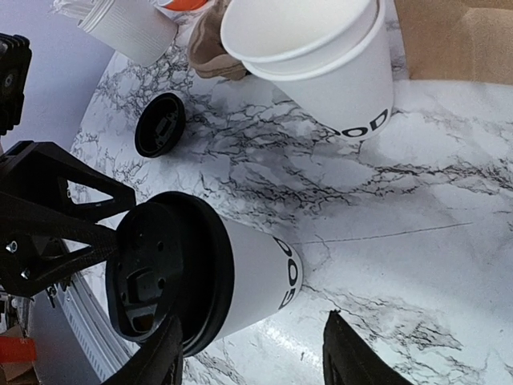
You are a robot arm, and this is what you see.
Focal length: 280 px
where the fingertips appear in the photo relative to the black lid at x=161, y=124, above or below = below
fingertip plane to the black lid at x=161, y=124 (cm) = 30
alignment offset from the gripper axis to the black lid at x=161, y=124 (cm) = 12 to the left, 1 up
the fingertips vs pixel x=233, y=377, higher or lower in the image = higher
